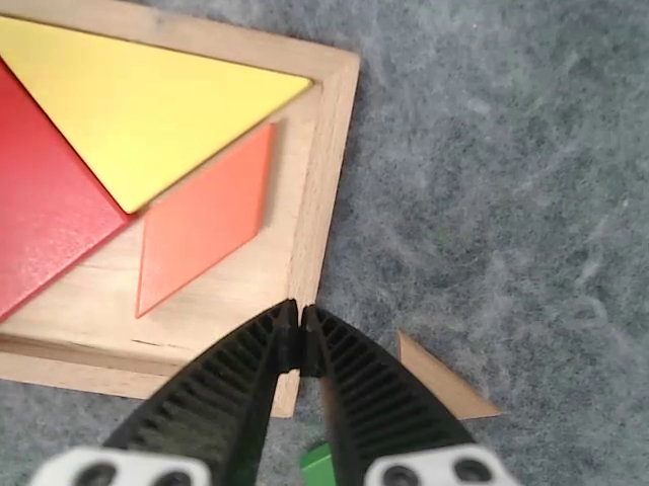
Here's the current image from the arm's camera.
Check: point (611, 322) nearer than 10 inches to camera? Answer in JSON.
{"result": true}
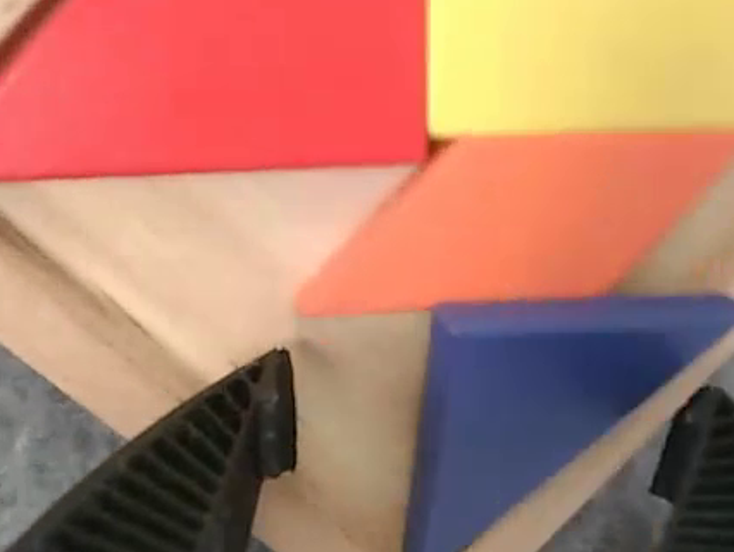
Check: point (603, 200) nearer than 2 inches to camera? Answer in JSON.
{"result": false}
